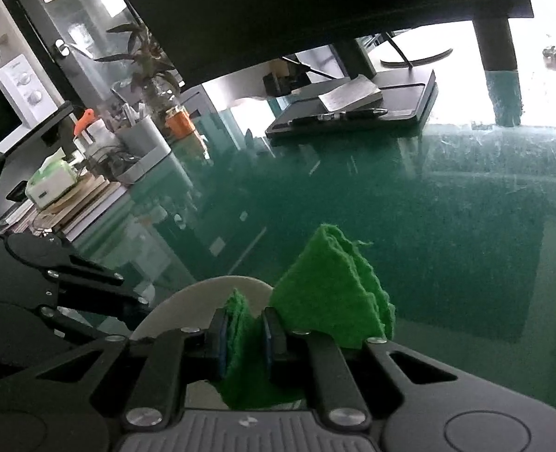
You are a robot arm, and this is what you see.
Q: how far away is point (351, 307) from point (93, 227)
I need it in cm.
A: 55.4
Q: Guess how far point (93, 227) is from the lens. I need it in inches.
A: 21.3
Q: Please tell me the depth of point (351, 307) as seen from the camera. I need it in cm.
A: 11.0
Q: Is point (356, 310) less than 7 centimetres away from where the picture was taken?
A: no
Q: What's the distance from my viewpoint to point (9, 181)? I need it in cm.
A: 95.1
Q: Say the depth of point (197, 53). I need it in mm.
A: 482
